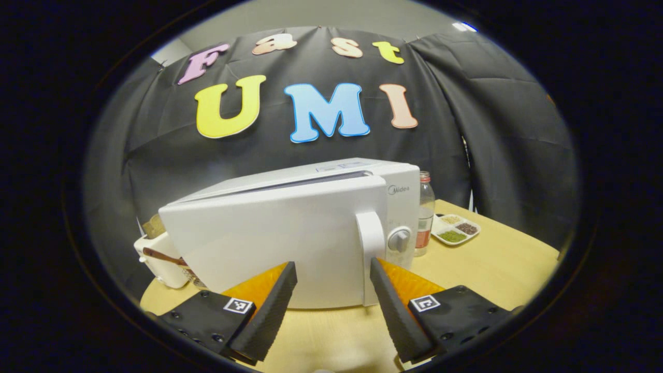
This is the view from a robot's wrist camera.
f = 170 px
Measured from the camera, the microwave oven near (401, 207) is 21.5 centimeters away.
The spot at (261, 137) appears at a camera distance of 60.9 centimeters.
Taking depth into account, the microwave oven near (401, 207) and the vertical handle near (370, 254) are 10.5 centimeters apart.
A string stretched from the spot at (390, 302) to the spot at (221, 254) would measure 19.9 centimeters.
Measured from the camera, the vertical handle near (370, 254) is 14.0 centimeters away.
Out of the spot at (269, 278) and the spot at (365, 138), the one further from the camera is the spot at (365, 138).
